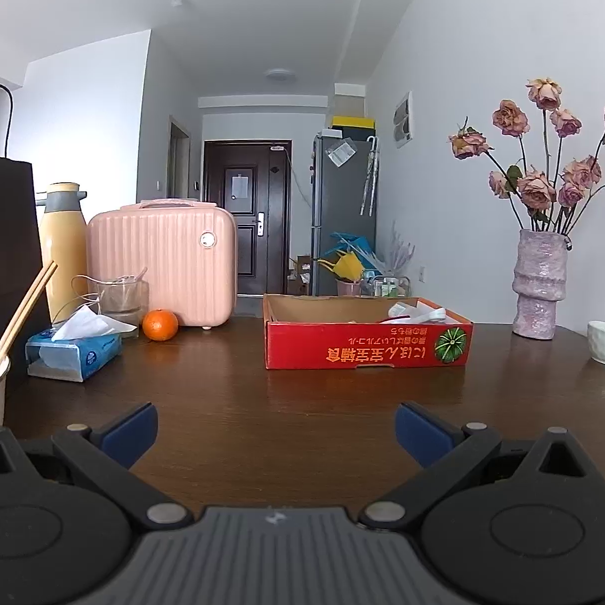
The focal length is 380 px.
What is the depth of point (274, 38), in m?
2.689
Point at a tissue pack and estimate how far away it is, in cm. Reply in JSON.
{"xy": [75, 352], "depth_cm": 44.2}
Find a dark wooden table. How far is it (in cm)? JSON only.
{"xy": [280, 414], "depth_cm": 40.6}
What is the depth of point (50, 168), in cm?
265.3
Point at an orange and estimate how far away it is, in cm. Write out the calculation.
Location: (161, 324)
Endpoints: (141, 325), (179, 325)
Size in the image = 179 - 141 = 38 px
Physical size ≈ 6.9 cm
Distance from the camera = focal length * physical size / size in the image = 380 * 6.9 / 38 = 69.0 cm
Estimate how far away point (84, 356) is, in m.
0.453
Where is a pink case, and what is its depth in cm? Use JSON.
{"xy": [165, 265], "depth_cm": 68.9}
